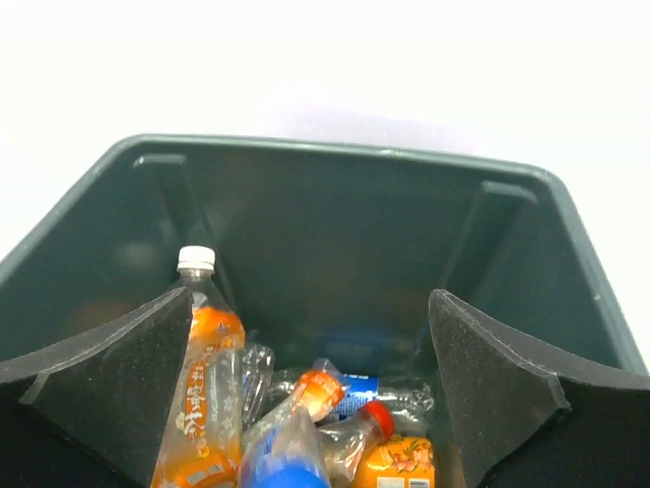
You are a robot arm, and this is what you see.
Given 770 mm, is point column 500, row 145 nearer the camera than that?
Yes.
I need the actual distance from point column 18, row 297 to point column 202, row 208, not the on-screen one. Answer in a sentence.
Measured in 3D, the distance from point column 18, row 297 to point column 202, row 208 is 144 mm.
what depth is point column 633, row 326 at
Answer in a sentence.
From where the picture was taken, point column 633, row 326 is about 410 mm away.
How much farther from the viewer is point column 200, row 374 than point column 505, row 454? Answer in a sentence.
Compared with point column 505, row 454, point column 200, row 374 is farther from the lens by 217 mm.
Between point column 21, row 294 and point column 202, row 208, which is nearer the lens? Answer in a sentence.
Comparing point column 202, row 208 with point column 21, row 294, the nearer to the camera is point column 21, row 294.
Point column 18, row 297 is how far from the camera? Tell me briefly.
The depth of point column 18, row 297 is 210 mm.
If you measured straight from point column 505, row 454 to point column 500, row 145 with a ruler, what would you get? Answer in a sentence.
In the real scene, point column 505, row 454 and point column 500, row 145 are separated by 280 mm, point to point.
